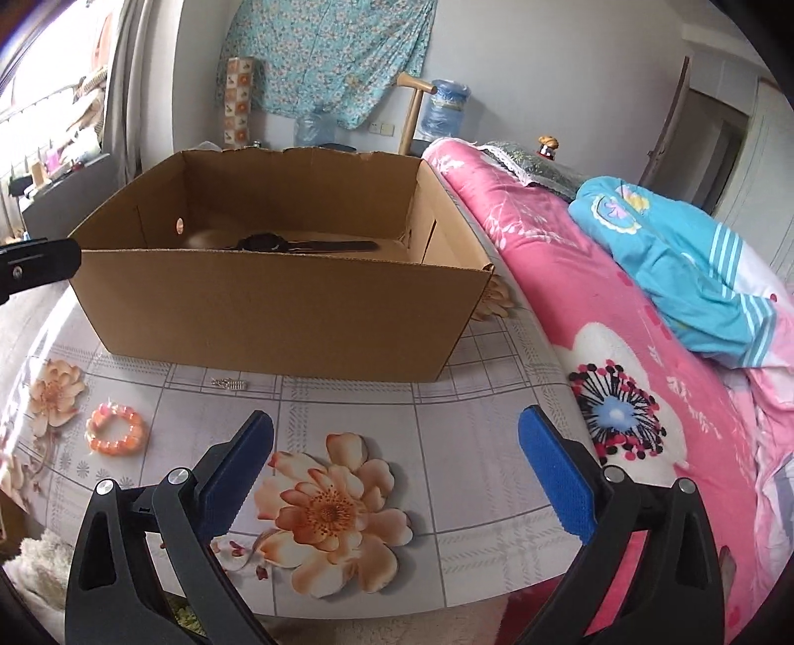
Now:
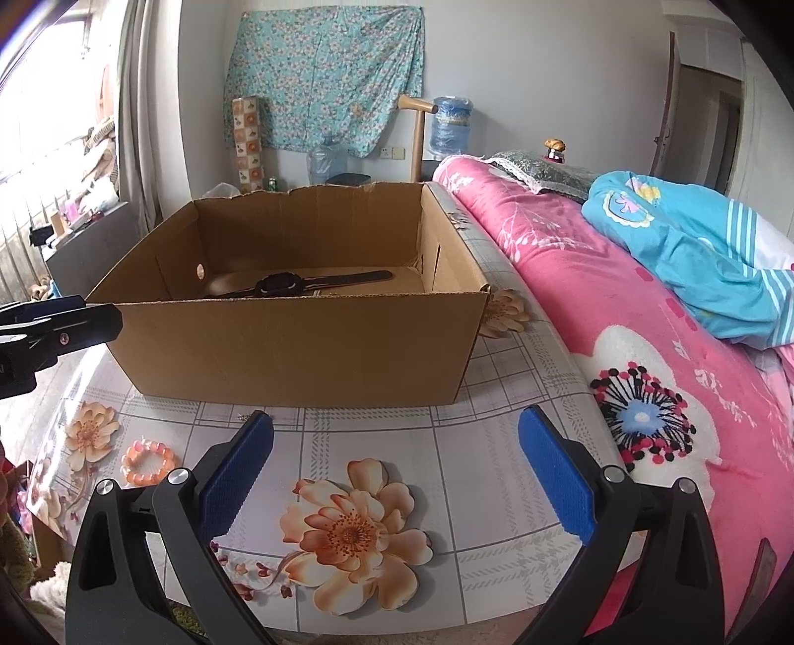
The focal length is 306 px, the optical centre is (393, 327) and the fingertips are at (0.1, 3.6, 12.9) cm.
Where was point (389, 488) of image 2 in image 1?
[369, 465]
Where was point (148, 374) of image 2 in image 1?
[119, 331]
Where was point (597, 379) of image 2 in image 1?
[575, 372]
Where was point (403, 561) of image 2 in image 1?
[383, 542]
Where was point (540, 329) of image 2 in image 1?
[523, 317]
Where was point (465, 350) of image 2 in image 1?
[457, 329]
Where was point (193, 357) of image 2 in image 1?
[169, 313]
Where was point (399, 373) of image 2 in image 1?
[386, 345]
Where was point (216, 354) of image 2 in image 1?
[194, 311]
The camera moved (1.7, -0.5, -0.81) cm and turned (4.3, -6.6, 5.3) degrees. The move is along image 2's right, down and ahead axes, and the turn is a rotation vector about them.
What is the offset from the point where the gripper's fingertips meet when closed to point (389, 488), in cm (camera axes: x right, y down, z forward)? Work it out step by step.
In image 1: (369, 465)
Lens distortion: large, but it has little effect on this depth
Corrected for the turn = (369, 465) rotated by (-4.3, 6.6, -5.3) degrees = (418, 494)
Shift in x = 418 - 389 = 29 px
Pixels from centre = 418 - 393 = 25 px
Depth = (focal length * move right - pixels from centre * move ahead) / shift = (306 * 1.7 - 25 * (-0.81)) / 29 = (520.2 - (-20.25)) / 29 = 540.45 / 29 = 18.6 cm
Right of the camera: about -0.3 cm
Down from the camera: about 10.9 cm
From the fingertips = (right, down, depth) - fingertips = (-0.3, 10.9, 18.6) - (0.1, 3.6, 12.9) = (-0.4, 7.3, 5.7) cm
If I closed now, would that point be between the fingertips? no
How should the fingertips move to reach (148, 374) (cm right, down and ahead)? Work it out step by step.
In image 1: (119, 331)
Lens distortion: too large to triangulate
Depth by eye: about 19.7 cm
Right of the camera: about -21.0 cm
Down from the camera: about 4.0 cm
From the fingertips = (right, down, depth) - fingertips = (-21.0, 4.0, 19.7) - (0.1, 3.6, 12.9) = (-21.1, 0.4, 6.8) cm
If I closed now, would that point be between the fingertips? no
